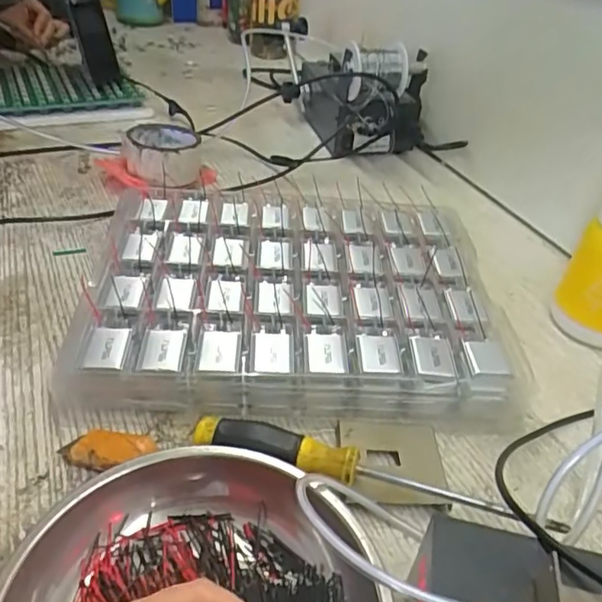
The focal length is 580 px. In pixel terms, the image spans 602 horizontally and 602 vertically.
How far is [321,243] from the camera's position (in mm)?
503

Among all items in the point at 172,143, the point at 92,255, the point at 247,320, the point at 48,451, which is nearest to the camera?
the point at 48,451

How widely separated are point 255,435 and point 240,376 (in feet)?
0.146

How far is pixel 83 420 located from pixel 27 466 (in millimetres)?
46

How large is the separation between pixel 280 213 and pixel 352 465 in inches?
10.31

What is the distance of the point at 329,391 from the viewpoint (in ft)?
1.289

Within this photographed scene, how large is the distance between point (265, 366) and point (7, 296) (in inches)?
9.60

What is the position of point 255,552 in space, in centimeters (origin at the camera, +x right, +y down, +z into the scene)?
(-2.6, 14.2, 32.6)

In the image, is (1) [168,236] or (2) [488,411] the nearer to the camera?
(2) [488,411]

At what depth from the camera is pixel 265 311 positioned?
43.0cm

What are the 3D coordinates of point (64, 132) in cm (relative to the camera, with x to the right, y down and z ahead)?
(-29.9, -21.3, 73.3)

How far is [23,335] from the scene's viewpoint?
1.472 feet

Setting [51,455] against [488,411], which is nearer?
[51,455]

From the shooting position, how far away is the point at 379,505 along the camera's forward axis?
35.0 cm

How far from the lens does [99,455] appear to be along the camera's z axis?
0.360 meters

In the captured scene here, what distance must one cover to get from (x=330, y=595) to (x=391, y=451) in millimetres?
107

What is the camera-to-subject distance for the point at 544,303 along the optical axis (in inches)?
21.30

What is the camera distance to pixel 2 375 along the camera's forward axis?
1.367ft

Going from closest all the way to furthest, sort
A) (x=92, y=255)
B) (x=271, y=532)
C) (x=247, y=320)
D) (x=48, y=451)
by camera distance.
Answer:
(x=271, y=532) < (x=48, y=451) < (x=247, y=320) < (x=92, y=255)

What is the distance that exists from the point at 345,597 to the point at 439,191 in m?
0.531

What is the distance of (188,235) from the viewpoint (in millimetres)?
497

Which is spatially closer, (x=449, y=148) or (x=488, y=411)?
(x=488, y=411)

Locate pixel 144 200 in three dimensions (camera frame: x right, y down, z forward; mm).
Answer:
(-140, -90, 518)
